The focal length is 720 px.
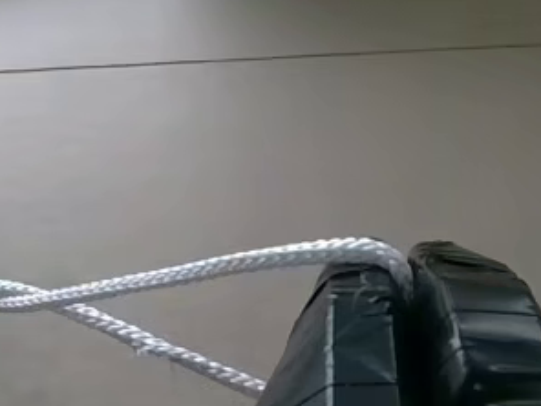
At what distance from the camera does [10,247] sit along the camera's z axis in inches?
7.97

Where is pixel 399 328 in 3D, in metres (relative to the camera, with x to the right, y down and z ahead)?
(0.014, 0.013, 0.077)

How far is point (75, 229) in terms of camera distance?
0.205 m

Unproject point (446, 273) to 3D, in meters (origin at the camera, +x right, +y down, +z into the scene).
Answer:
(0.020, 0.008, 0.080)

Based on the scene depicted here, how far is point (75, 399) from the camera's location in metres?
0.165

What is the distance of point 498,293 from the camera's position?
7.5 cm

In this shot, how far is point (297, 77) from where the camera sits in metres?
0.246

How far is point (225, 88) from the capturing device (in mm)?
247

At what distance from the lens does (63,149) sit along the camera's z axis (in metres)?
0.235

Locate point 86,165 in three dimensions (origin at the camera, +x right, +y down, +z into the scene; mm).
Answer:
(-56, -12, 227)

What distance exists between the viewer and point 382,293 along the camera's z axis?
3.08 inches

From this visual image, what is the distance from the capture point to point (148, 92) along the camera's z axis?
0.251 metres
